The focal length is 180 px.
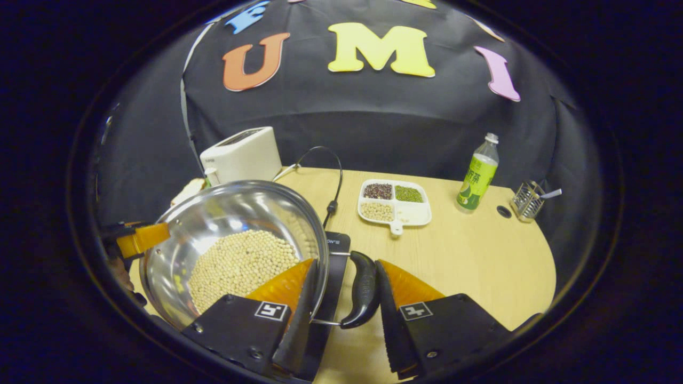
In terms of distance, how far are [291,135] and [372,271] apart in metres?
0.60

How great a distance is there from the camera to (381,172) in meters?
0.62

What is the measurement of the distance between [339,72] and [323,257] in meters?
0.60

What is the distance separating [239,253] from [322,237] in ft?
0.45

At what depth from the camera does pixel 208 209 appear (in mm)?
209

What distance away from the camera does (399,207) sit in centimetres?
35.2

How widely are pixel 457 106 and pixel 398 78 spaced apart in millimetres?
229

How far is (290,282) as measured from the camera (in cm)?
9.7

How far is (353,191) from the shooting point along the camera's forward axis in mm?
423

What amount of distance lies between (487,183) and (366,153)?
0.41 m

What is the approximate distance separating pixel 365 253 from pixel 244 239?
0.19 m

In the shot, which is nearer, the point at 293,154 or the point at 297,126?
the point at 297,126

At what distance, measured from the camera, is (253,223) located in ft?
0.74

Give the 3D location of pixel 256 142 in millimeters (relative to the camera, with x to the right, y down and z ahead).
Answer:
(-202, -142, 348)

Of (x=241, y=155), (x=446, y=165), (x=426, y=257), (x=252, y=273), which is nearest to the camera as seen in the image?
(x=252, y=273)

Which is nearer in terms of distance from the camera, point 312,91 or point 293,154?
point 312,91

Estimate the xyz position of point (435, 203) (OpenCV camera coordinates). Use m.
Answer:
(0.223, 0.020, 0.372)

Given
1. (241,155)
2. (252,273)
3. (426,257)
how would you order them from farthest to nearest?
1. (241,155)
2. (426,257)
3. (252,273)

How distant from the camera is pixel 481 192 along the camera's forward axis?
0.958ft

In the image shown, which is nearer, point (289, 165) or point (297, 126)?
point (297, 126)

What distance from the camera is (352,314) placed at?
8.6 cm

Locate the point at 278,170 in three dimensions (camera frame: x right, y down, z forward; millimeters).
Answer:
(-197, -89, 493)

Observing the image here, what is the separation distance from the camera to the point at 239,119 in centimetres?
51.8
